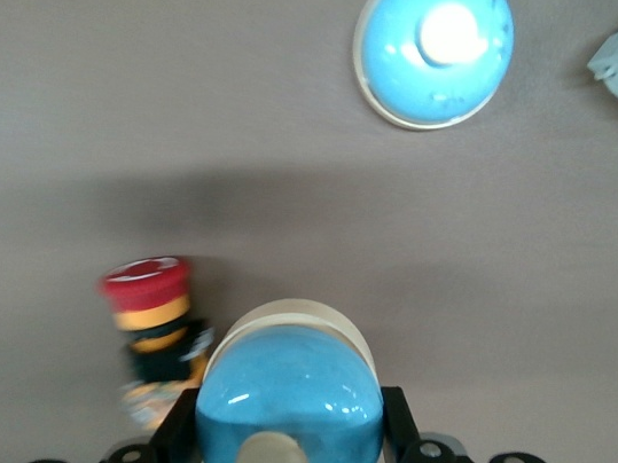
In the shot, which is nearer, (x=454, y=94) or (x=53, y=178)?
(x=454, y=94)

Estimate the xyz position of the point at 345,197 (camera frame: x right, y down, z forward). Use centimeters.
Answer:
(1.7, -1.6, 20.8)

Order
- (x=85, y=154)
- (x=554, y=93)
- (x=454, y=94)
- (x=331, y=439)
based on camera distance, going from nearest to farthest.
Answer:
(x=331, y=439)
(x=454, y=94)
(x=554, y=93)
(x=85, y=154)

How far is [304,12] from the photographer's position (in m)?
0.194

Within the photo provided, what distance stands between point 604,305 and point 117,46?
258mm

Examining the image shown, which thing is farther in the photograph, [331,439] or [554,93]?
[554,93]

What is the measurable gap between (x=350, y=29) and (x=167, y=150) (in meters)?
0.099

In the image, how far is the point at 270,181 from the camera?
209 mm

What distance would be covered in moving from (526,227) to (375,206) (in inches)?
2.82

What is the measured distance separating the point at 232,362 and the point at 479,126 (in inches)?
5.82

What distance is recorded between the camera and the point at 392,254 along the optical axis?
21.2 centimetres

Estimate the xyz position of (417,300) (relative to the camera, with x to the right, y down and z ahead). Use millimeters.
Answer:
(53, 34, 215)

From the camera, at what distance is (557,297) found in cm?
21.0

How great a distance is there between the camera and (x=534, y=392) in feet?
0.722

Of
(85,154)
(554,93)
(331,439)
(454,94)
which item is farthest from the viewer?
(85,154)

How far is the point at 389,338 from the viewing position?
22.0 centimetres

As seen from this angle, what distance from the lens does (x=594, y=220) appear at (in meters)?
0.201

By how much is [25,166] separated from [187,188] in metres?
0.079

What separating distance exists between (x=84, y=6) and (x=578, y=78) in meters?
0.219

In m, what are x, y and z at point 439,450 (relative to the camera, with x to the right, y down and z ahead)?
(0.033, 0.056, 0.109)

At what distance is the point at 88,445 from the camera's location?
0.245 m

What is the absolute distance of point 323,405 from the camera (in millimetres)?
119

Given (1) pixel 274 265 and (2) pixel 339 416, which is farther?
(1) pixel 274 265
